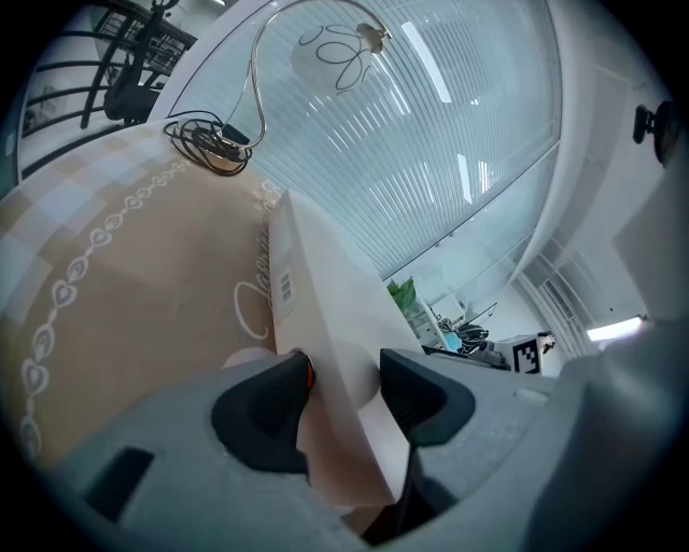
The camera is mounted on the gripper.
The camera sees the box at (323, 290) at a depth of 109 millimeters.
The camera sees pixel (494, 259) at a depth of 1291 millimeters.
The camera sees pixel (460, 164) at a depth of 507 millimeters.
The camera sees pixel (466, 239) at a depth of 878 millimeters.
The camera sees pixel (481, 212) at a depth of 740 millimeters.
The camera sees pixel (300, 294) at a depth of 109 millimeters.
